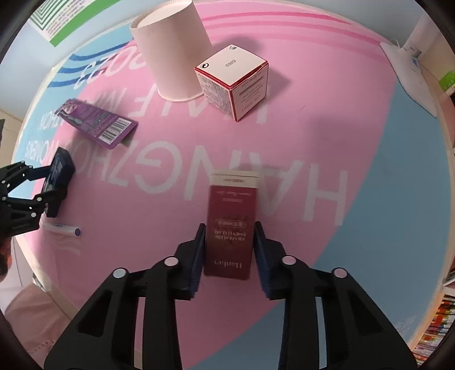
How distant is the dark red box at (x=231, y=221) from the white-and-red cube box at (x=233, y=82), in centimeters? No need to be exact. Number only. 9
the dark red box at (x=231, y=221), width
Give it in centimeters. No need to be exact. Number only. 3
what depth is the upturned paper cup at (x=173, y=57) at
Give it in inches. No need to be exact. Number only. 4
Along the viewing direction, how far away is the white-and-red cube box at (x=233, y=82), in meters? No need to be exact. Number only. 0.10
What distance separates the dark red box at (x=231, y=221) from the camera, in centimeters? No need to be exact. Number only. 10
